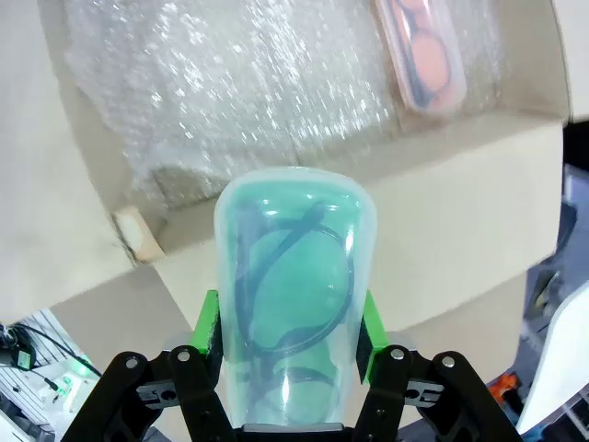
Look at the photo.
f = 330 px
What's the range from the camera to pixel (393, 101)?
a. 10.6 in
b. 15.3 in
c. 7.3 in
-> a
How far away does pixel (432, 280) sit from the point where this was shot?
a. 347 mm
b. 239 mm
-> b
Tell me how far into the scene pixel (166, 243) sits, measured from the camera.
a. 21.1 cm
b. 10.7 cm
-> a
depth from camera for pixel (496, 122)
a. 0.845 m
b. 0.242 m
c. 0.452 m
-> b
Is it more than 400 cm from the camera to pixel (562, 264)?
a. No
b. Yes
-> a
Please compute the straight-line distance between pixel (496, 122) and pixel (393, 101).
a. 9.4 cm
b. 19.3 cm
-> a
